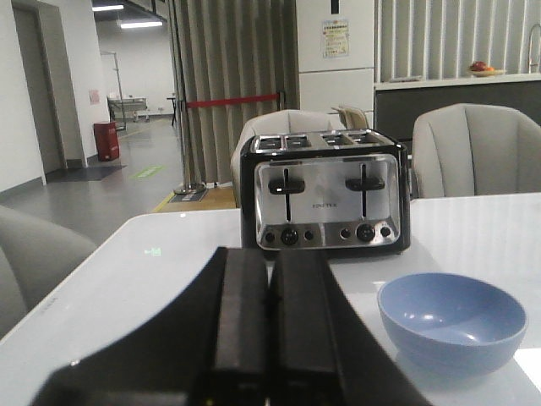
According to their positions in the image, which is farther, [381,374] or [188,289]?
[188,289]

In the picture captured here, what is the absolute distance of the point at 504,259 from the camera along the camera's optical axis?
622 mm

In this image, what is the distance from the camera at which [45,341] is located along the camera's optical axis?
1.618 feet

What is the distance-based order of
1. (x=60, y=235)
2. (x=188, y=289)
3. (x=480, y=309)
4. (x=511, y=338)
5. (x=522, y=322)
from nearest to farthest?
1. (x=188, y=289)
2. (x=511, y=338)
3. (x=522, y=322)
4. (x=480, y=309)
5. (x=60, y=235)

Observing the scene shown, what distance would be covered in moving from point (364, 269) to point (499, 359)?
0.271 meters

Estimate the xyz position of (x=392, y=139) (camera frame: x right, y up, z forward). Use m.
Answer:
(0.191, 0.069, 0.653)

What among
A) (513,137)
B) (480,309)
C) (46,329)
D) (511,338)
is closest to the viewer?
(511,338)

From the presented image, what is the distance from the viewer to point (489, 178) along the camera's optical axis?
1371 millimetres

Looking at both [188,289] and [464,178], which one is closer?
[188,289]

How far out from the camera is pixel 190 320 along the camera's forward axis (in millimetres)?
80

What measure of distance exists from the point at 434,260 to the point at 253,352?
0.616 m

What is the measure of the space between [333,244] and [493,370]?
0.294 m

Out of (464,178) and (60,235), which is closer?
(60,235)

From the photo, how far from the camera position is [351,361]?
73 millimetres

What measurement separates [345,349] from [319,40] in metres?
3.388

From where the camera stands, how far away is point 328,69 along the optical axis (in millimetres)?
3304

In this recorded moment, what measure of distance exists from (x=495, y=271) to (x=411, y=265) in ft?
0.366

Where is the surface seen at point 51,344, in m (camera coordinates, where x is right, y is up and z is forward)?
(-0.256, -0.187, 0.487)

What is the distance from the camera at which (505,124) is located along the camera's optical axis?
4.485 feet

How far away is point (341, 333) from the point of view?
8.1 centimetres

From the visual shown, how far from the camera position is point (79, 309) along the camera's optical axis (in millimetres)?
561

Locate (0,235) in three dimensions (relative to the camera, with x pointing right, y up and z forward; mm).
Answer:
(-438, -83, 676)

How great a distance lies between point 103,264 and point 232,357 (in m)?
0.691
